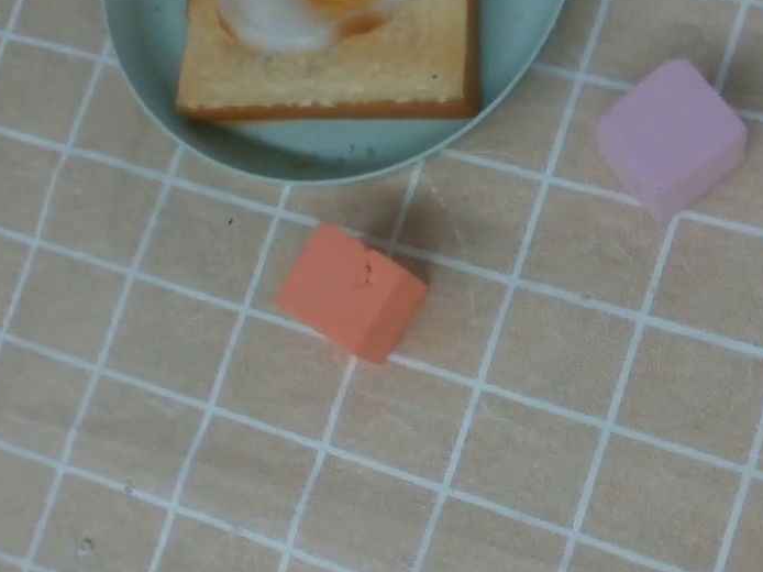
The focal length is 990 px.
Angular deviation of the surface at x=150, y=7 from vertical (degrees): 54 deg
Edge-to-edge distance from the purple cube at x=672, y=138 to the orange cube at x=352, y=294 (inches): 2.9 in
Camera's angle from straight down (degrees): 21 deg
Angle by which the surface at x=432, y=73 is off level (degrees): 5 deg
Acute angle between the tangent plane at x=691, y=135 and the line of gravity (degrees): 89 deg
